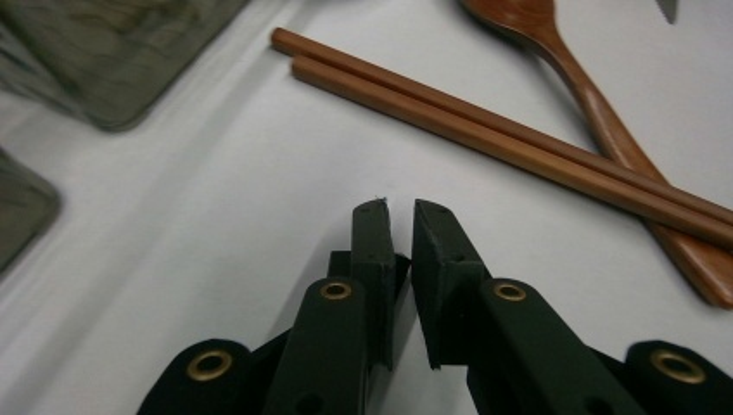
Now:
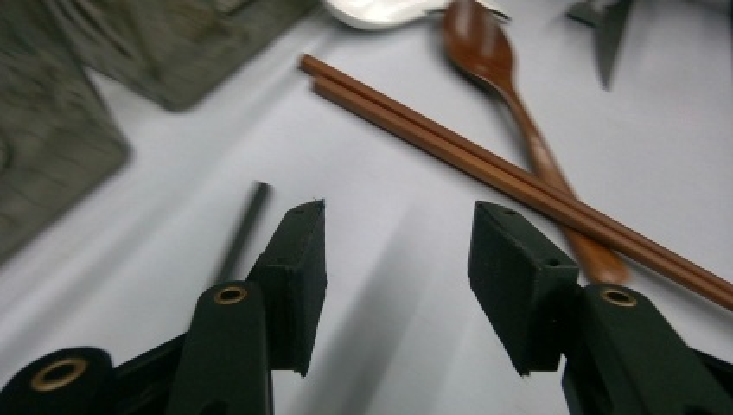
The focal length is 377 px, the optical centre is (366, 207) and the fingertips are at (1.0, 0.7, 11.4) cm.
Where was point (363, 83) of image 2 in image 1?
[359, 59]
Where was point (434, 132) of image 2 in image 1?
[463, 114]
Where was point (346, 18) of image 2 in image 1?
out of view
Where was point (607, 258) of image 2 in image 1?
[725, 265]
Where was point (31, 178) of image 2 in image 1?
out of view
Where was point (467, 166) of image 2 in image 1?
[513, 156]
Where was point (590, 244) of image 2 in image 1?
[696, 247]
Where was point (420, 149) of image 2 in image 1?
[448, 140]
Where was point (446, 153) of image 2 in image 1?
[482, 141]
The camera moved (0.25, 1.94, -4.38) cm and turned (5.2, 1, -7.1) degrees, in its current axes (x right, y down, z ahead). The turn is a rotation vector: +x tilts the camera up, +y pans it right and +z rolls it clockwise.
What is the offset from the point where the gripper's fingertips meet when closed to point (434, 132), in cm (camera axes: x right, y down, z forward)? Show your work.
Same point in image 1: (463, 114)
Lens distortion: small
With the camera's turn undone = (463, 114) rotated by (-5.2, -1, 7.1) degrees = (463, 162)
Disparity in y = 162 - 132 = 30 px
Pixels from centre = 162 - 207 = -45 px
Depth = (focal length * move down - pixels from centre * move ahead) / disparity = (377 * 1.94 - (-45) * (-4.38)) / 30 = (731.38 - 197.1) / 30 = 534.28 / 30 = 17.8 cm
Right of the camera = (x - centre x) * depth / focal length = (434 - 366) * 17.8 / 377 = 3.2 cm
Down from the camera = (y - centre y) * depth / focal length = (132 - 207) * 17.8 / 377 = -3.5 cm
From the fingertips = (right, down, depth) - fingertips = (3.2, -3.5, 17.8) - (1.0, 0.7, 11.4) = (2.2, -4.2, 6.4) cm
Would the fingertips close on that exact spot? no
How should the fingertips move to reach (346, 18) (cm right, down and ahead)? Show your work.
Same point in image 1: out of view, so can't triangulate
Estimated depth: about 21.0 cm
Right of the camera = (x - centre x) * depth / focal length = (346 - 366) * 21.0 / 377 = -1.1 cm
Down from the camera = (y - centre y) * depth / focal length = (18 - 207) * 21.0 / 377 = -10.5 cm
From the fingertips = (right, down, depth) - fingertips = (-1.1, -10.5, 21.0) - (1.0, 0.7, 11.4) = (-2.1, -11.2, 9.6) cm
Would the fingertips close on that exact spot? no
